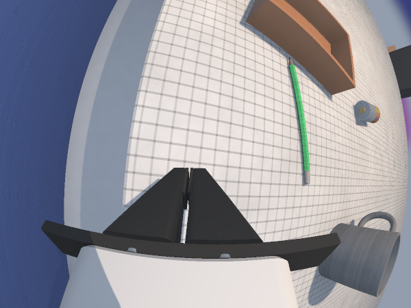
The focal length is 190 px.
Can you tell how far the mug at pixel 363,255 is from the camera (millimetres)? 140 mm
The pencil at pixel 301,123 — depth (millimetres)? 179 mm
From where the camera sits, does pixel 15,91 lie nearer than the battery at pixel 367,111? no
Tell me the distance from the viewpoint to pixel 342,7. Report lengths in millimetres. 322 mm
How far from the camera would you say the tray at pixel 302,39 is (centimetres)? 15.9 cm
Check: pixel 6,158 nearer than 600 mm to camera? yes
